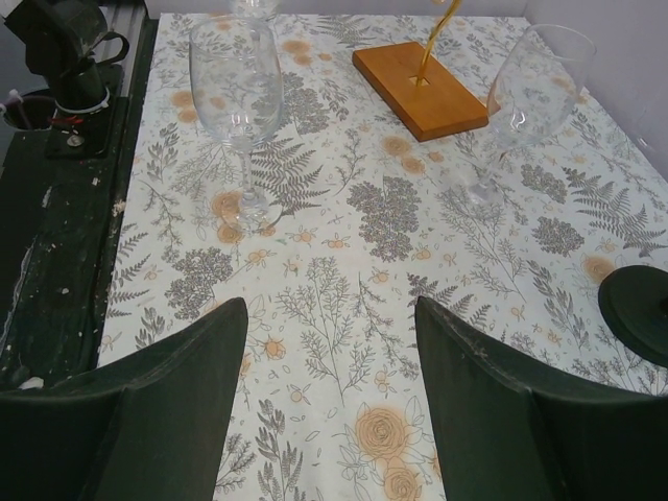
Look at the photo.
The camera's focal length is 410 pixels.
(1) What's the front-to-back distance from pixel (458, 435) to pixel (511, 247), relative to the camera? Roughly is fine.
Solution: 368 millimetres.
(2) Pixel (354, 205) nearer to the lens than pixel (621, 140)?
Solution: Yes.
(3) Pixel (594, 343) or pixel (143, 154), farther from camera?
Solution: Pixel (143, 154).
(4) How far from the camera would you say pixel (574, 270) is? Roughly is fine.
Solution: 455 millimetres.
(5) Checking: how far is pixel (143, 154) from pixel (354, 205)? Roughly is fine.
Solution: 269 millimetres.
